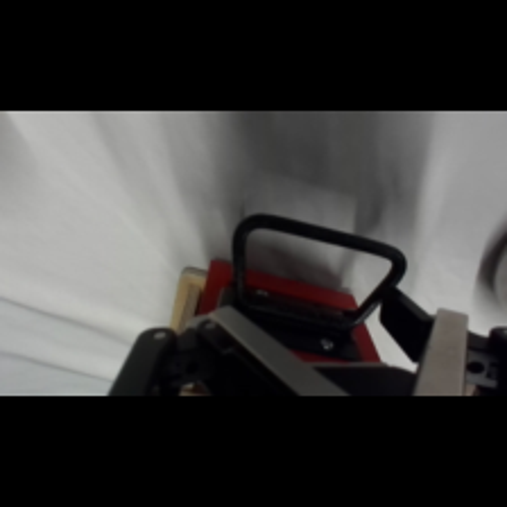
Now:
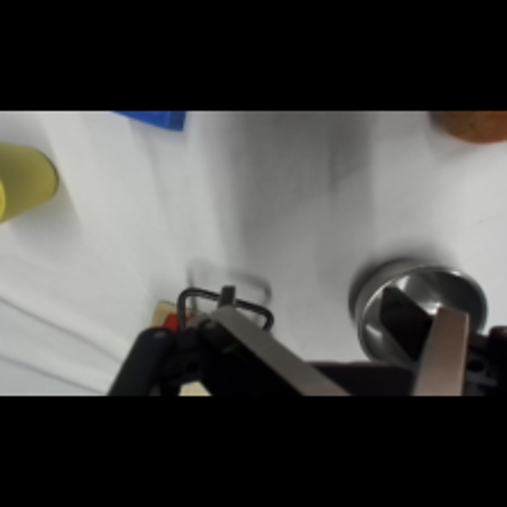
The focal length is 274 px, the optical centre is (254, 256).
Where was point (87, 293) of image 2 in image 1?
[72, 265]
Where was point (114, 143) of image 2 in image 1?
out of view
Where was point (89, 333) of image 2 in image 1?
[89, 319]
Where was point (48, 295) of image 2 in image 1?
[17, 271]
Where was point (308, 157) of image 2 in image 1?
out of view
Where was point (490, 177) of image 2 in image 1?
out of view
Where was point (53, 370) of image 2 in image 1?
[53, 361]
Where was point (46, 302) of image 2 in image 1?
[17, 280]
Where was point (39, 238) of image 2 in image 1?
out of view
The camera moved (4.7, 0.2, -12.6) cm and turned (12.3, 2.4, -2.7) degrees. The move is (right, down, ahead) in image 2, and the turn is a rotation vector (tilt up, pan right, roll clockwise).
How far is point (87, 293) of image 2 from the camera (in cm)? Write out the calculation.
In image 1: (72, 265)
Lens distortion: small
With the camera's turn undone = (72, 265) rotated by (-12.3, -2.4, 2.7) degrees = (48, 317)
Parallax in x = 48 - 87 = -39 px
Pixels from centre = 48 - 254 = -206 px
Depth = (focal length * move right - pixels from centre * move ahead) / parallax = (274 * 4.7 - (-206) * (-12.6)) / (-39) = (1287.8 - 2595.6) / (-39) = -1307.8 / (-39) = 33.5 cm
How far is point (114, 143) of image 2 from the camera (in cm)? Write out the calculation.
In image 1: out of view, so can't triangulate
Depth by eye: about 27.5 cm
